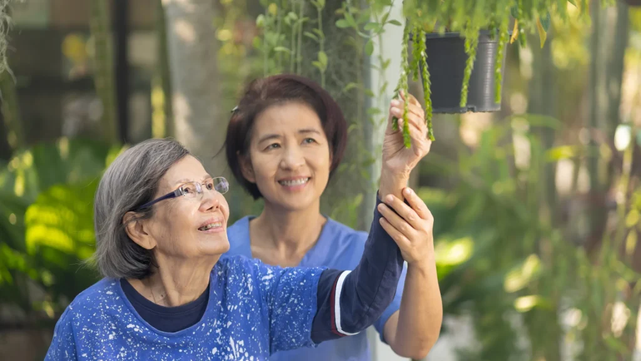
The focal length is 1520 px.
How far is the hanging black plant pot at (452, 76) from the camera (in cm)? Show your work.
Endpoints: (457, 33), (457, 113)
True size ≈ 12.1 cm
Size in pixels = 113 − 33 = 80 px
Distance = focal length × true size ÷ size in pixels = 1520 × 12.1 ÷ 80 = 229.9 cm
